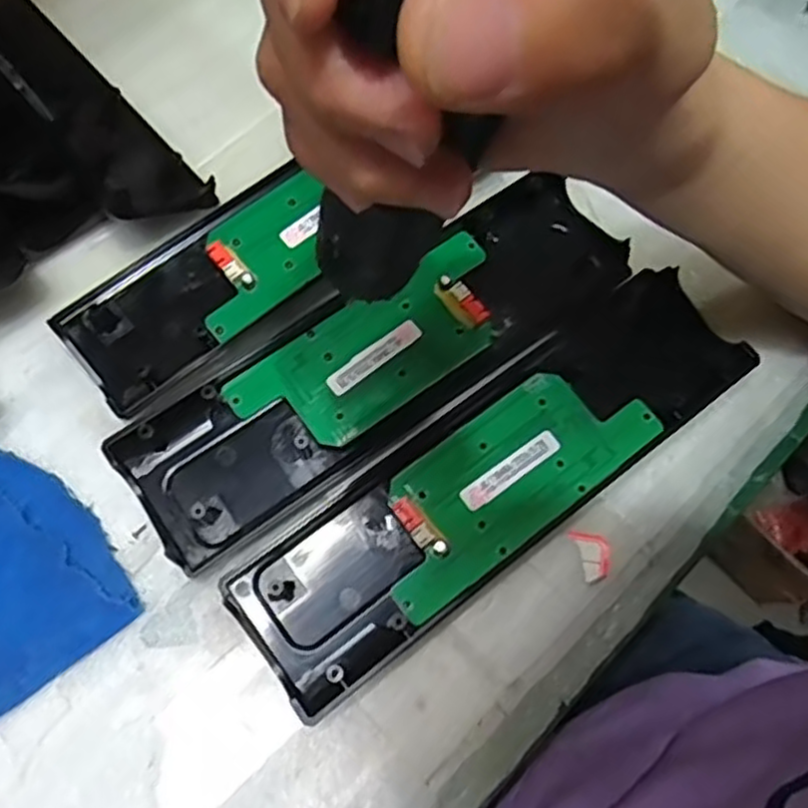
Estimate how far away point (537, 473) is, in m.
0.304
